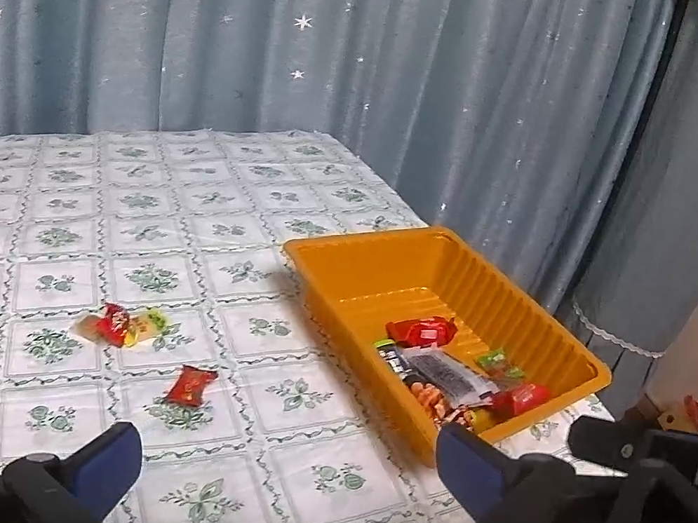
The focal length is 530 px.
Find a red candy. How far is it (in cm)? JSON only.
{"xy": [189, 384], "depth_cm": 40.6}
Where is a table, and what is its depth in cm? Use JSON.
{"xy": [23, 223], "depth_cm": 57.5}
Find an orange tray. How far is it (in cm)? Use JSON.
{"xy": [346, 263], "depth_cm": 54.2}
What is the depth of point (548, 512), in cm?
7.5
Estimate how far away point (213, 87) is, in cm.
94.2
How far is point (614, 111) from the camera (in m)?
1.182
